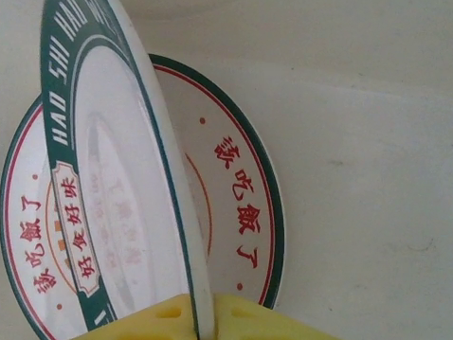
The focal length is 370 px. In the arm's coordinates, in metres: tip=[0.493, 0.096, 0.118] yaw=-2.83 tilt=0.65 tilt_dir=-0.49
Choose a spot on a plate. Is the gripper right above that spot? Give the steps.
Plate: at (106, 163)
Where the gripper would land: (299, 250)
Error right in the image ≈ -0.079 m
Error up in the image ≈ 0.040 m
Image right, in the arm's axes = (cos(yaw), sin(yaw)) = (cos(-2.83), sin(-2.83)) = (-0.952, -0.307)
Image up, in the arm's axes = (-sin(yaw), cos(yaw)) = (0.307, -0.952)
Move = error right * image right + error up * image up = -0.079 * (-0.952, -0.307) + 0.040 * (0.307, -0.952) = (0.087, -0.014) m
Goal = tip + move = (0.493, 0.096) + (0.087, -0.014) = (0.580, 0.082) m
Distance to move = sqrt(0.087^2 + (-0.014)^2) = 0.088 m
Lined up (within 0.02 m)? 0.088 >= 0.02, so no
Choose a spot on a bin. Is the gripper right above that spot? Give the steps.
Bin: at (376, 97)
Where the gripper would land: (299, 250)
Error right in the image ≈ 0.032 m
Error up in the image ≈ 0.071 m
Image right, in the arm's axes = (cos(yaw), sin(yaw)) = (cos(-2.83), sin(-2.83)) = (-0.952, -0.307)
Image up, in the arm's axes = (-sin(yaw), cos(yaw)) = (0.307, -0.952)
Move = error right * image right + error up * image up = 0.032 * (-0.952, -0.307) + 0.071 * (0.307, -0.952) = (-0.009, -0.077) m
Goal = tip + move = (0.493, 0.096) + (-0.009, -0.077) = (0.484, 0.019) m
Distance to move = sqrt((-0.009)^2 + (-0.077)^2) = 0.078 m
Lined up (within 0.02 m)? 0.078 >= 0.02, so no
